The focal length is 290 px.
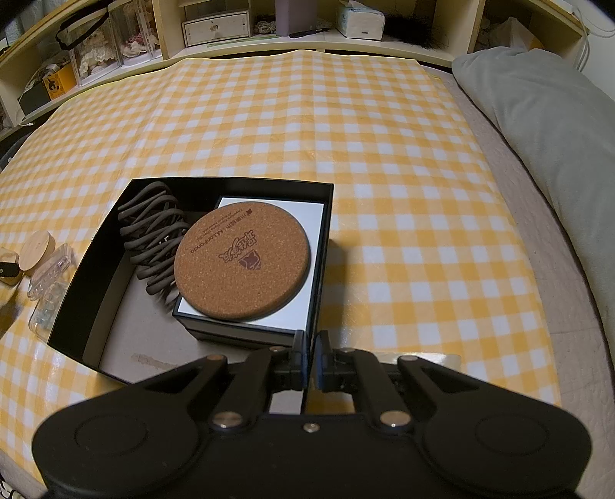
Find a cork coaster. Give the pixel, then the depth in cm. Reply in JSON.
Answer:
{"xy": [241, 259], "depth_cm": 18.9}

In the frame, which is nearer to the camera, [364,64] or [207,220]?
[207,220]

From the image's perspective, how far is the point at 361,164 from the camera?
12.53 inches

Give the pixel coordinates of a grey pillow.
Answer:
(538, 114)

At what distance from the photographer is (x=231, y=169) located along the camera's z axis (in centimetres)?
31.8

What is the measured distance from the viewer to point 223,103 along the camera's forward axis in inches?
15.40

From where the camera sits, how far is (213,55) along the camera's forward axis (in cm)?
48.0

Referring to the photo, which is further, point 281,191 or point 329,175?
point 329,175

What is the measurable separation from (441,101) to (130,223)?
0.499 meters

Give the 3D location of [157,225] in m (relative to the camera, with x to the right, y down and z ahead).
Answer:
(-0.136, -0.036, 0.220)

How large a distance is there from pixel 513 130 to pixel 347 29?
1.427 ft

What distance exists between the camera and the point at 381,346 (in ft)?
0.710

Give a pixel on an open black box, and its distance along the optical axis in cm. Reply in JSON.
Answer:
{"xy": [325, 245], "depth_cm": 19.6}

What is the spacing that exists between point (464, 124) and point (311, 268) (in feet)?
1.262

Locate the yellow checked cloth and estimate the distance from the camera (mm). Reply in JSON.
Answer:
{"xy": [346, 127], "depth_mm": 353}

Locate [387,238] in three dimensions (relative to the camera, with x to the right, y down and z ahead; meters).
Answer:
(0.071, -0.027, 0.269)

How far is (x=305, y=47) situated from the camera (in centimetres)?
48.6

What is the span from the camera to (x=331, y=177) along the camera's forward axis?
1.006 feet

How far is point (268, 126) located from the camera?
355mm

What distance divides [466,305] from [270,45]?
61.3 centimetres

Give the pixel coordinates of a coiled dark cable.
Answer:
(153, 236)

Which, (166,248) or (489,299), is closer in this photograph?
(166,248)
